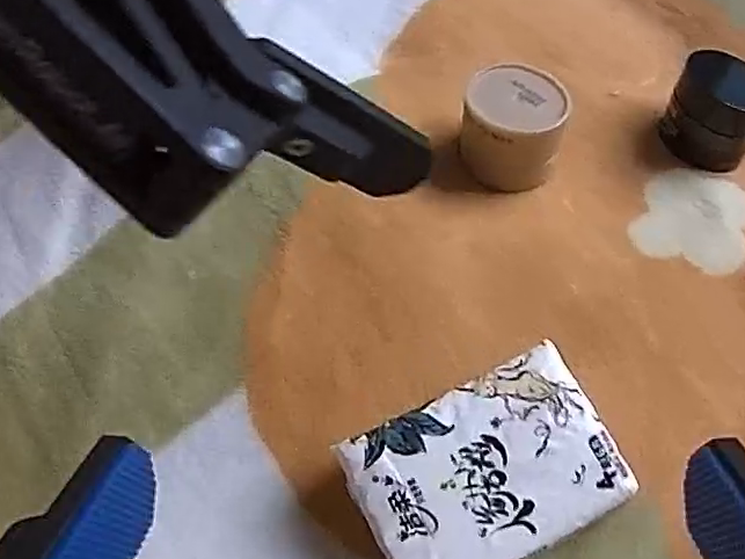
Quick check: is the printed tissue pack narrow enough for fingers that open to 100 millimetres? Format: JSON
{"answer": true}
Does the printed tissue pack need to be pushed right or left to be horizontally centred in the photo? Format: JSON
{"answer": "left"}
